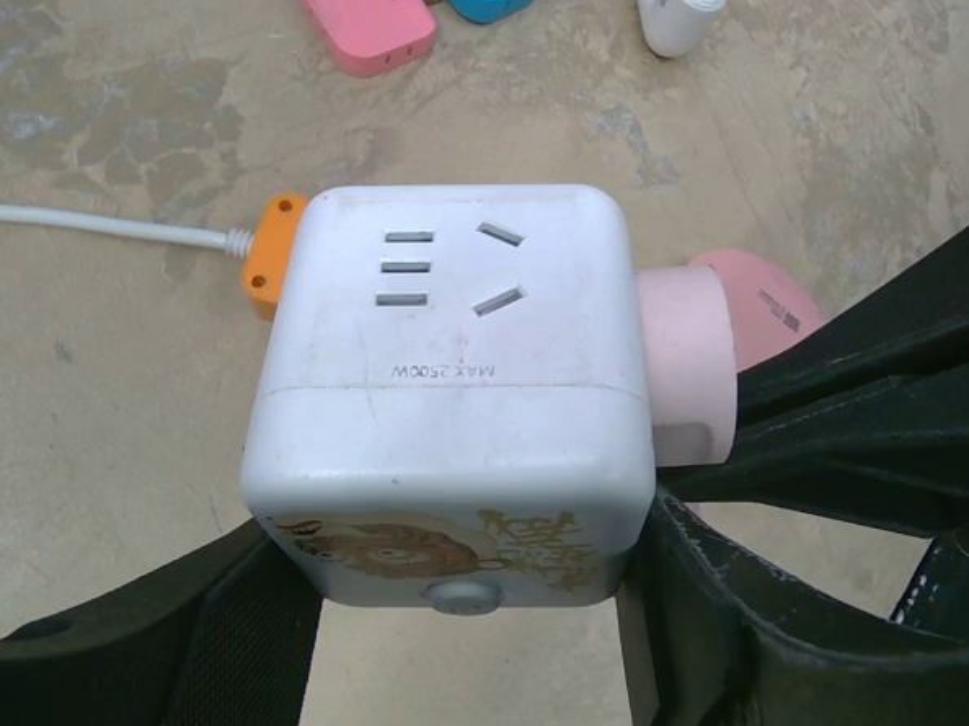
Based on the image, is the white cube adapter at (449, 465) less than 10 cm across? -> yes
Thinking about the white cube adapter at (449, 465), would the orange socket at (266, 261) need to go farther away from the camera or closer to the camera to end up in the same spot? -> closer
I need the orange socket at (266, 261) at the white cube adapter at (449, 465). Do I move it left or right in the picture? -> right
With respect to the image's vertical axis, is the orange socket at (266, 261) displaced down or up from the white cube adapter at (449, 465)? -> up
